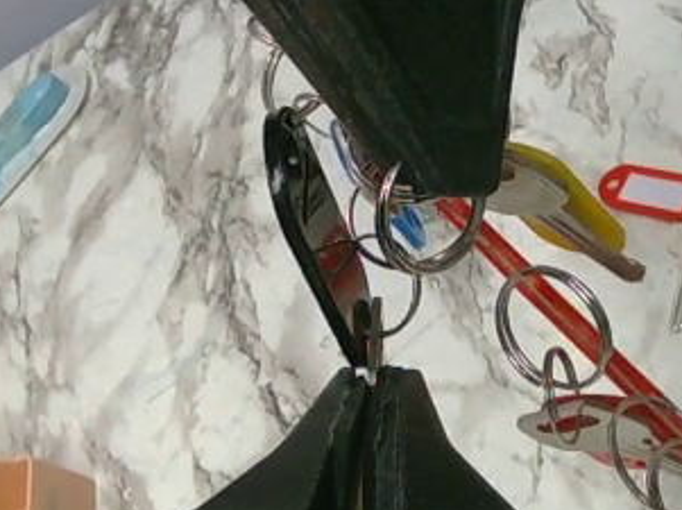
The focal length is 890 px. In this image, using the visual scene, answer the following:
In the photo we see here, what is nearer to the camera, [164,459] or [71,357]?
[164,459]

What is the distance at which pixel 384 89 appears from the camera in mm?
125

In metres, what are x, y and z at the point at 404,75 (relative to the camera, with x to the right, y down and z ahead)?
(0.009, -0.025, 0.125)

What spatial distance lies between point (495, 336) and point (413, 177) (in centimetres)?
25.4

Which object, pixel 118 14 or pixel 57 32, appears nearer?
pixel 118 14

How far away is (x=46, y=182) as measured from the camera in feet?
2.029

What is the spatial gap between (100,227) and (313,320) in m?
0.190

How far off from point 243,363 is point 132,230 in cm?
14.1

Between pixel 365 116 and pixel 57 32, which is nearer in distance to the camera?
pixel 365 116

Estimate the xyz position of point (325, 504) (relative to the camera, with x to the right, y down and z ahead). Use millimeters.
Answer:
(-1, 25, 88)

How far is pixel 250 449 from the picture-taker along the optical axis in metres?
0.421

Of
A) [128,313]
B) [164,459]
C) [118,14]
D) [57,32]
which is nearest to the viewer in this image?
[164,459]

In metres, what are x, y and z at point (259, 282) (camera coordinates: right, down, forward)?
(-0.042, 0.014, 0.469)

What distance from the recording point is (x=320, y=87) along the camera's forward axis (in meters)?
0.134

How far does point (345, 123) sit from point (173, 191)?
0.416 metres

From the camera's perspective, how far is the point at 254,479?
0.315ft

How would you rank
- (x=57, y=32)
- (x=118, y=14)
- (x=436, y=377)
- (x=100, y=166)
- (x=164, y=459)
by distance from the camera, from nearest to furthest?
(x=436, y=377) < (x=164, y=459) < (x=100, y=166) < (x=118, y=14) < (x=57, y=32)

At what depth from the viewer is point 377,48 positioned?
121 mm

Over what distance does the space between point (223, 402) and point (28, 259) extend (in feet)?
0.703

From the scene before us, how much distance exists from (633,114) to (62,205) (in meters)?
0.374

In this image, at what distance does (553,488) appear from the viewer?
0.334m

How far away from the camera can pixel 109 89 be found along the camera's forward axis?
63.0cm

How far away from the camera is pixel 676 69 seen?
39.5 cm
